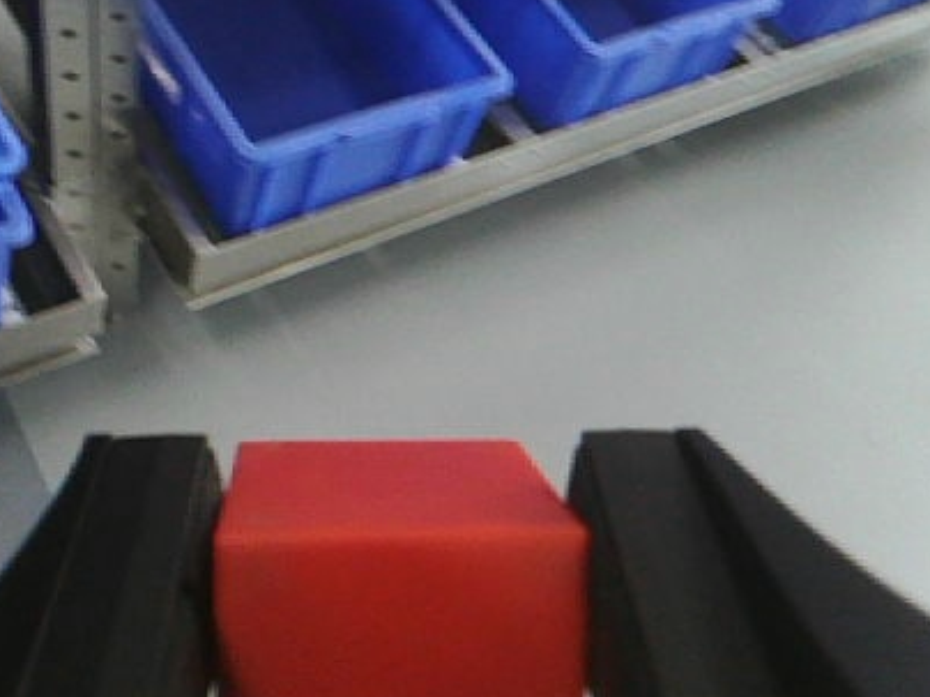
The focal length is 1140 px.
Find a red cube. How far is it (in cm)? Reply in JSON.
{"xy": [401, 601], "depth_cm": 10.1}
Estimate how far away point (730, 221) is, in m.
1.768
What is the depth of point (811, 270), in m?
1.709
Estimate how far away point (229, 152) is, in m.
1.158
